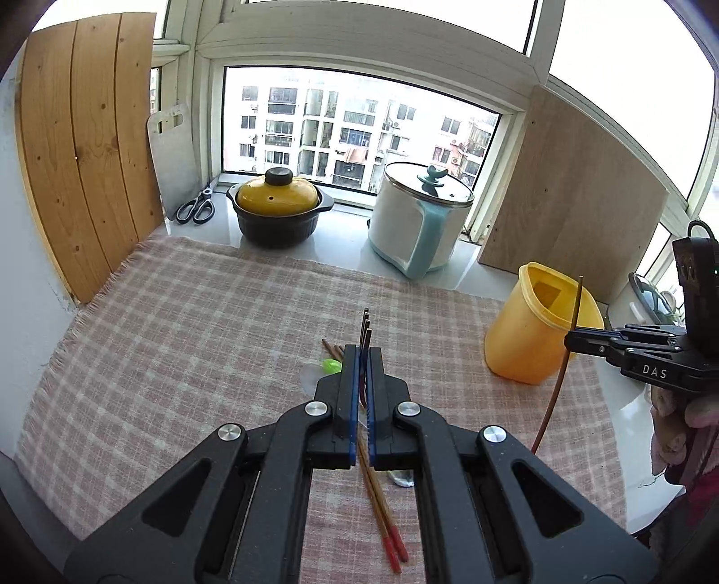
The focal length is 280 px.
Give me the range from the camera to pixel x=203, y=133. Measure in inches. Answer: 19.8 inches
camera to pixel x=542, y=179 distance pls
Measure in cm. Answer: 44.8 centimeters
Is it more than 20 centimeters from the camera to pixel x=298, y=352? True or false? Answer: true
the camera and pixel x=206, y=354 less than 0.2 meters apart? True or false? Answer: false
